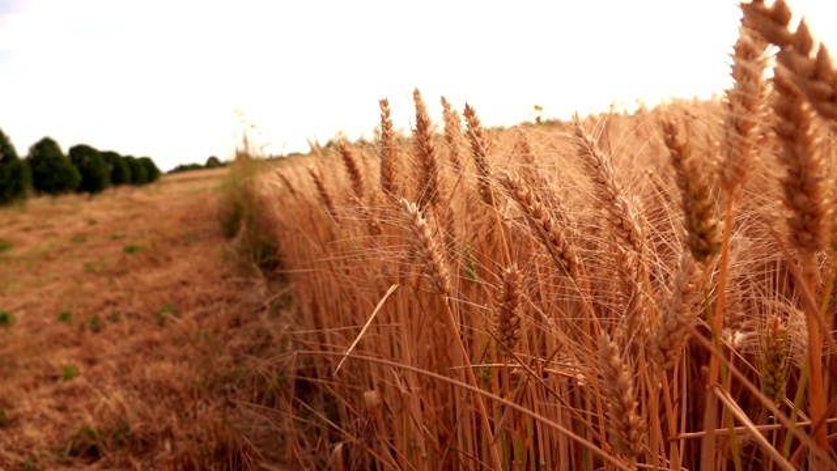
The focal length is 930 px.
Query: How far does the camera sit from the wheat ear @ (x=743, y=107)? Round it. Tell me briefly.
Result: 44 cm from the camera.
Query: Please tell me the depth of the surface at (x=692, y=182) as seen from the camera. Round it. Tell me briefly.
Result: 44 cm or so.
Query: How far off is the surface at (x=752, y=98) from whoever took this picture? Round it. Tell me briefly.
Result: I'd estimate 44 cm.
Query: How much distance separates the camera from the surface at (x=697, y=185)? Round it. Tell me briefly.
Result: It's 44 cm away.
Query: Could you estimate how far the surface at (x=781, y=35) is from the camera? Round it. Tell me briefly.
Result: Looks like 38 cm.
Query: Could you tell me how far apart the surface at (x=697, y=185) and the wheat ear @ (x=743, y=107) really are? Round it. Tell me briefly.
Result: I get 4 cm.
